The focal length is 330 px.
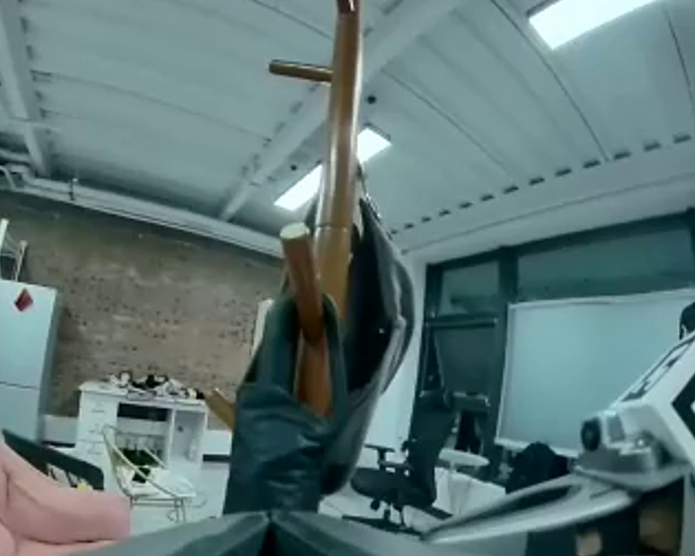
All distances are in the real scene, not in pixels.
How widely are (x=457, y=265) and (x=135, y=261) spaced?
11.248 feet

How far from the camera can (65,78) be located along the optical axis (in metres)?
1.68

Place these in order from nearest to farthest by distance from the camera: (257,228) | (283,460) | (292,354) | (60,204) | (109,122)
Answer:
(283,460)
(292,354)
(109,122)
(60,204)
(257,228)

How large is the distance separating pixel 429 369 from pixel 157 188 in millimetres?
3499

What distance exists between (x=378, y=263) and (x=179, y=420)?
3091 millimetres

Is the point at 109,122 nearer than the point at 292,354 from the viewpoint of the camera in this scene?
No

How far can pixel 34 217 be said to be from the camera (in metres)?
2.35

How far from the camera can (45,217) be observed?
2.42 metres

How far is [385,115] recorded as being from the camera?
2310mm

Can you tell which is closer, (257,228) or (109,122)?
(109,122)

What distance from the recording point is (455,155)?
2.67m

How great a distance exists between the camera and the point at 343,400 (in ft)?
0.71

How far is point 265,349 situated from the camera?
21.8 cm

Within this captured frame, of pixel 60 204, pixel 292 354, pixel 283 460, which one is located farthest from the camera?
pixel 60 204

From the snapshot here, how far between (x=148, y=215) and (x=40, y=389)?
1920 mm

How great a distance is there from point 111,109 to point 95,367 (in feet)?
7.42

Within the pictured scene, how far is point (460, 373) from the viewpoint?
3398 mm

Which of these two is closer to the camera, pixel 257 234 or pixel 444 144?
pixel 444 144

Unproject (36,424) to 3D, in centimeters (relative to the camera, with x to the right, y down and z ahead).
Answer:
(-233.4, 103.1, 164.8)

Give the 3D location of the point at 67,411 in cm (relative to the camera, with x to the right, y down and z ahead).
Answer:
(-251.0, 112.9, 215.0)

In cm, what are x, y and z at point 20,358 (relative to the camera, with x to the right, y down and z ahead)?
(-242.6, 49.5, 169.5)

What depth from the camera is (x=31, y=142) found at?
6.394 feet

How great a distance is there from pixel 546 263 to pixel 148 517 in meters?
3.89
